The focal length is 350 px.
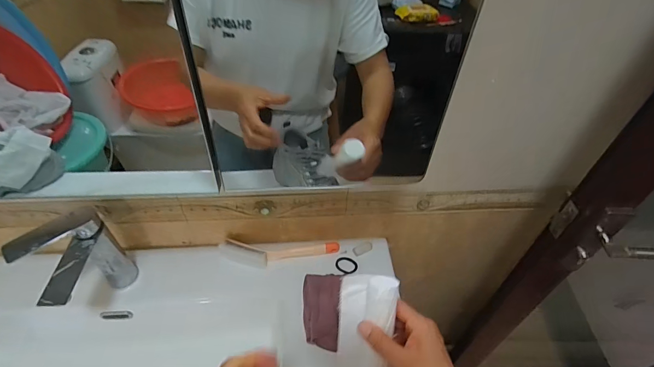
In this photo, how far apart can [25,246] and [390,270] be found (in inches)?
23.53

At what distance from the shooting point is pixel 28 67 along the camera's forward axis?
1093 millimetres

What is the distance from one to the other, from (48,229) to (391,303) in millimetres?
511

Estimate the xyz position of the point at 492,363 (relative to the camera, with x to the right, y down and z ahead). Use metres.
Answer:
(0.681, 0.742, 1.437)

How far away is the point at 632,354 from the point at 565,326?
0.28 meters

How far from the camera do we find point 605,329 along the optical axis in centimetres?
140.2

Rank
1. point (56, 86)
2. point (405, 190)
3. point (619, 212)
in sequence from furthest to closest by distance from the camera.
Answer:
1. point (56, 86)
2. point (405, 190)
3. point (619, 212)

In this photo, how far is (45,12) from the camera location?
137.6 centimetres

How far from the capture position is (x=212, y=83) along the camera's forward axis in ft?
2.25

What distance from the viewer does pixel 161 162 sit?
1.85m

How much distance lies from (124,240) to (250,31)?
48.2 centimetres

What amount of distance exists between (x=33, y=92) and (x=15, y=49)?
12.5cm

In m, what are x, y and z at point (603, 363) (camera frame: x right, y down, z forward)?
(1.135, 0.739, 1.430)

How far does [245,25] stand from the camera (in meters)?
0.70

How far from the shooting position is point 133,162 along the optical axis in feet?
5.79

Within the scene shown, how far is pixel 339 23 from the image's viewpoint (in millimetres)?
727

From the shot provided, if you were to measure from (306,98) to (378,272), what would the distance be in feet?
1.42

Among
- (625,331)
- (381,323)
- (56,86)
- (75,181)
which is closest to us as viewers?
(381,323)

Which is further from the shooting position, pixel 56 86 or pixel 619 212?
pixel 56 86

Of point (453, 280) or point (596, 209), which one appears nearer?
point (596, 209)

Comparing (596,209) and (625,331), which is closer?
(596,209)

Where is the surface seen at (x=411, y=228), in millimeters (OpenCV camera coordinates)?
(178, 94, 737)

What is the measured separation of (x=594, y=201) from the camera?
481 mm
